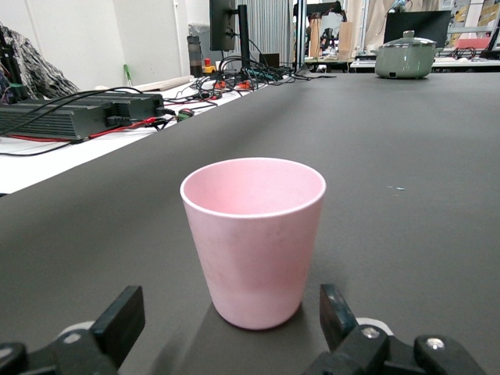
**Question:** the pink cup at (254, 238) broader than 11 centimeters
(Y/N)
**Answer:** N

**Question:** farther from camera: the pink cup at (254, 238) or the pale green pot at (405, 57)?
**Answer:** the pale green pot

